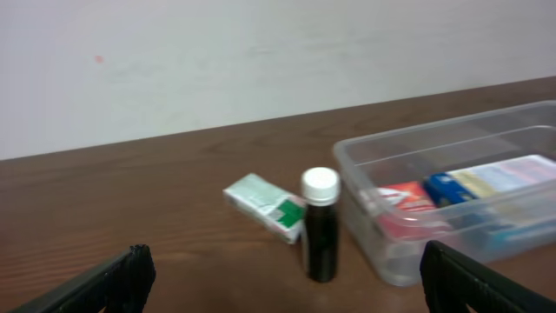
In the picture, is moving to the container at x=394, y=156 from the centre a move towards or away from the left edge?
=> away from
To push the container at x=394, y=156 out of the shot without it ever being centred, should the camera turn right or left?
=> left
